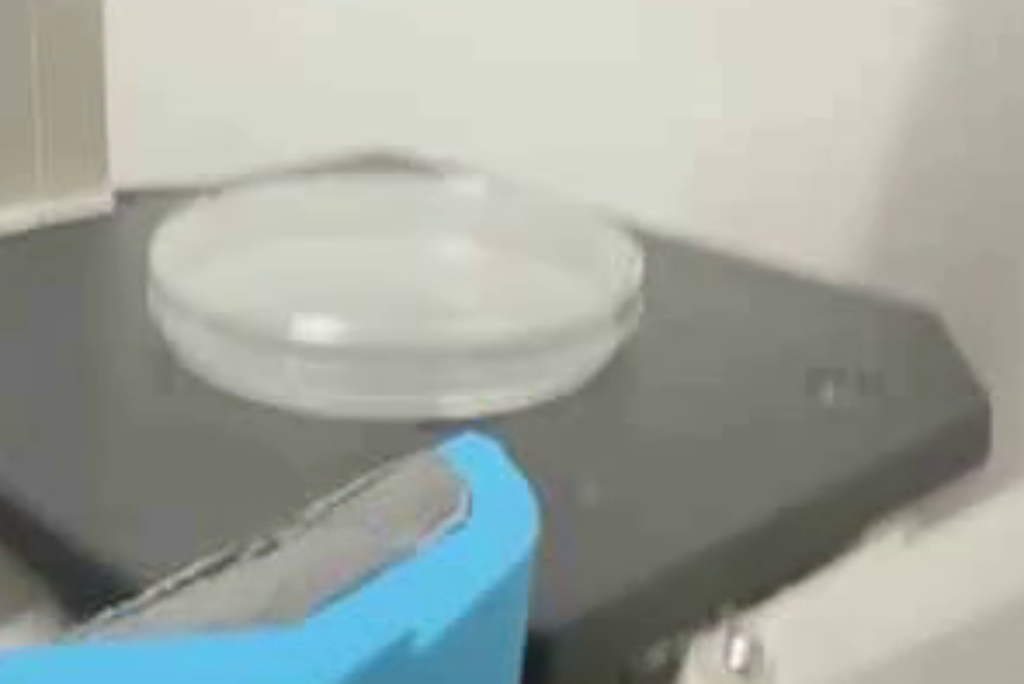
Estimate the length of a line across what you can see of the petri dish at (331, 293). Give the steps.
True span ≈ 8.3 cm
Opposite edges: (150, 295), (640, 295)
Span in pixels = 640 − 150 = 490 px
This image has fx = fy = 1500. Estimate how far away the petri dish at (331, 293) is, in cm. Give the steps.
Depth = focal length × true span ÷ span in pixels = 1500 × 8.3 ÷ 490 = 25.4 cm
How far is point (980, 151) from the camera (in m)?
0.400
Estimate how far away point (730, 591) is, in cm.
20.1
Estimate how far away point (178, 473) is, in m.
0.218
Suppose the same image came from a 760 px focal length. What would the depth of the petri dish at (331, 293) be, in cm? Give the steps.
Depth = focal length × true span ÷ span in pixels = 760 × 8.3 ÷ 490 = 12.9 cm
